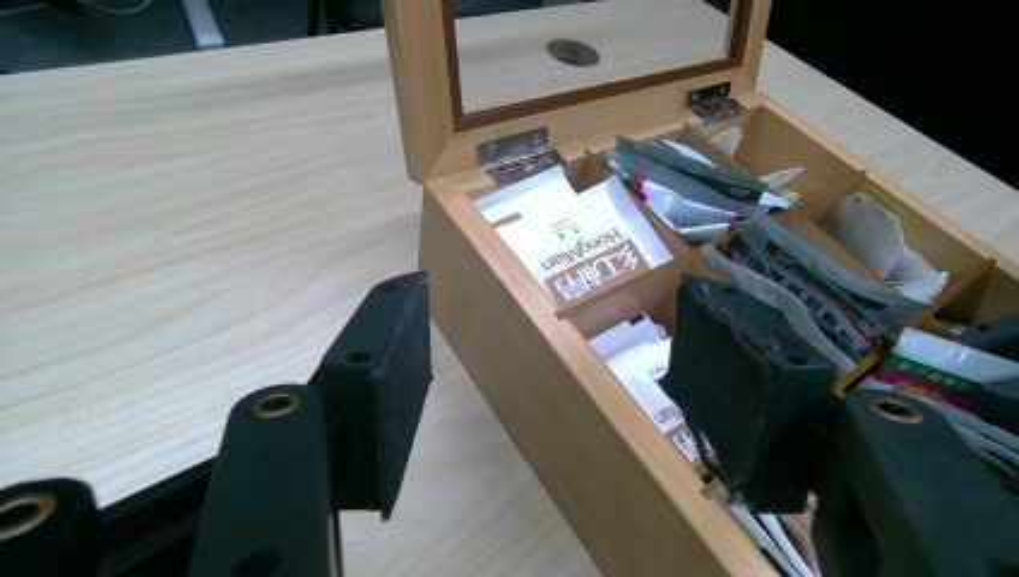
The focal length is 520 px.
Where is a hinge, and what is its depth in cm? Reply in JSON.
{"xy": [515, 157], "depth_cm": 23.1}
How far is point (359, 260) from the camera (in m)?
0.274
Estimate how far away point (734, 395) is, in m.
0.082
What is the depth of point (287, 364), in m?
0.230
